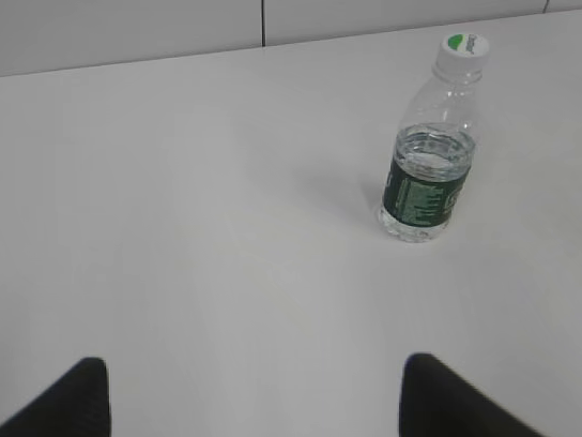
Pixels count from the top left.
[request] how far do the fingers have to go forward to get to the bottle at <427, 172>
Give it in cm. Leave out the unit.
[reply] 29.3
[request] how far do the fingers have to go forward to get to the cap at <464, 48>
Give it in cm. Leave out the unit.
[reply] 28.2
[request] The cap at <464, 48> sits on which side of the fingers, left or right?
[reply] right
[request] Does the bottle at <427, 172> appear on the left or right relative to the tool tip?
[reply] right
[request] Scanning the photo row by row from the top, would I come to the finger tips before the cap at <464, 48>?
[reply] no
